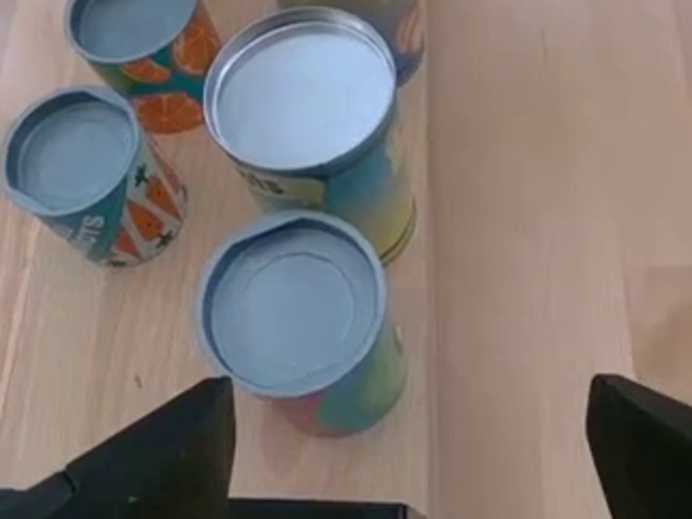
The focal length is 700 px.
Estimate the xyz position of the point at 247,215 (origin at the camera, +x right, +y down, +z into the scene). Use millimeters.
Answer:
(-48, -21, 340)

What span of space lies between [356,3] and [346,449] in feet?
0.612

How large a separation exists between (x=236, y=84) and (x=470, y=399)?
18.3 cm

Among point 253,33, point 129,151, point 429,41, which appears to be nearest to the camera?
point 253,33

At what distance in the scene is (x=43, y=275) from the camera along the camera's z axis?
0.345 m

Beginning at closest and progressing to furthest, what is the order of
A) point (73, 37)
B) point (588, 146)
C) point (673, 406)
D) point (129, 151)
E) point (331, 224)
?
point (673, 406) < point (331, 224) < point (129, 151) < point (73, 37) < point (588, 146)

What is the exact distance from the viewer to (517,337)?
13.41 inches

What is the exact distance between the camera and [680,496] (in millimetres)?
79

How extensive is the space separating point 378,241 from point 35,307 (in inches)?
6.86

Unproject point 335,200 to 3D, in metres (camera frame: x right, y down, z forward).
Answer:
(-0.004, -0.021, 0.250)

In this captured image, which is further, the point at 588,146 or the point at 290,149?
the point at 588,146

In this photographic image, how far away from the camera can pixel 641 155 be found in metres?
0.369

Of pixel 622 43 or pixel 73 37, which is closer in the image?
pixel 73 37

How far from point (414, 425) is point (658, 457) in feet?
0.678

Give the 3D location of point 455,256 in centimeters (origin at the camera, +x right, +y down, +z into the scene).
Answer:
(5.7, -0.1, 36.3)

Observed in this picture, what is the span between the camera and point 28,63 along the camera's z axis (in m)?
0.467

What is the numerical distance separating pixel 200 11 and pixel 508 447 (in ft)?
0.823

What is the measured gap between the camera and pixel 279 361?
0.224 meters

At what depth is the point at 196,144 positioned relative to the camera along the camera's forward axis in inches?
14.22

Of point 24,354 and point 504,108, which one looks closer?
point 24,354

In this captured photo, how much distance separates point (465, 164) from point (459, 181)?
0.037 ft

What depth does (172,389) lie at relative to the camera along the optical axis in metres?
0.309

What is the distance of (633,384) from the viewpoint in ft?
0.322
